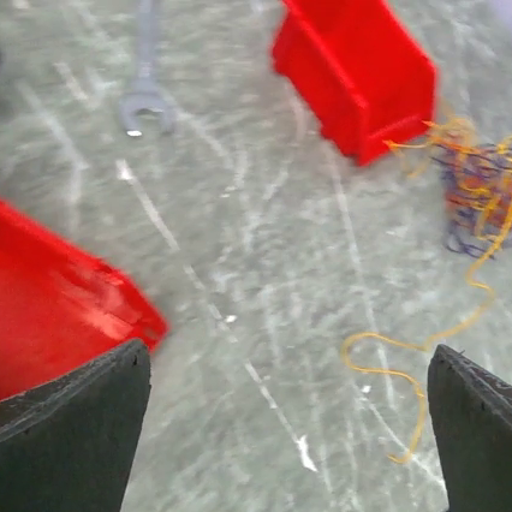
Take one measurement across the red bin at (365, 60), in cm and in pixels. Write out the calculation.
Physical size: about 13.1 cm
Edges: (305, 101), (405, 30)
Size in pixels = sqrt((405 - 305)^2 + (101 - 30)^2) = 123 px
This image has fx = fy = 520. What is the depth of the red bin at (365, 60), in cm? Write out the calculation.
Depth = focal length * physical size / size in pixels = 520 * 13.1 / 123 = 55.4 cm
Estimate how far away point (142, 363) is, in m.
0.14
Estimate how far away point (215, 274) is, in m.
0.47
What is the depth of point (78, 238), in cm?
43.5
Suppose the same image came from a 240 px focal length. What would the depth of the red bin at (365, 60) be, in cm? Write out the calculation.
Depth = focal length * physical size / size in pixels = 240 * 13.1 / 123 = 25.6 cm
